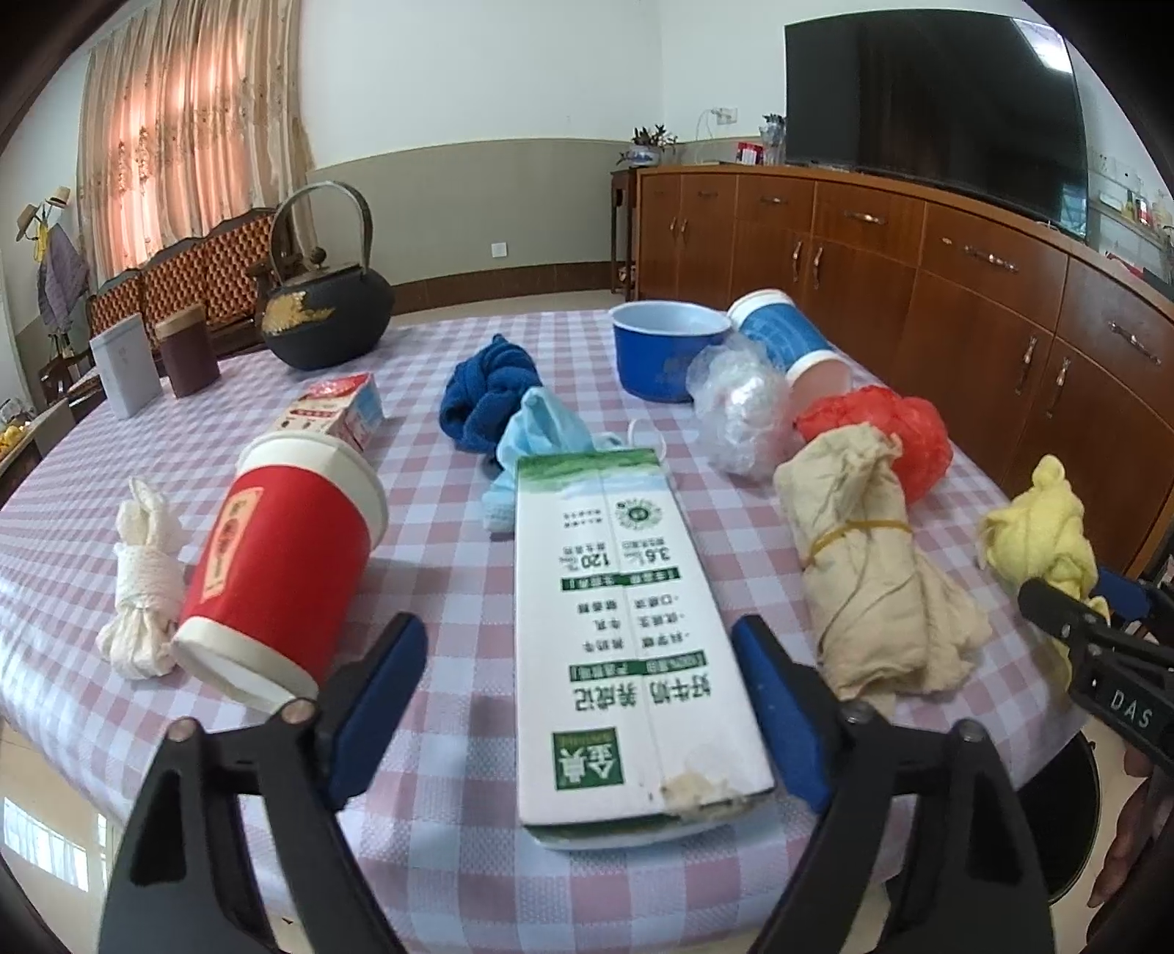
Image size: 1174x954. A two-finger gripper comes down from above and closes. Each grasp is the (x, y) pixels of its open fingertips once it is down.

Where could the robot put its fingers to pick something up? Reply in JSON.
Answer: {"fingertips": [[472, 654], [738, 625]]}

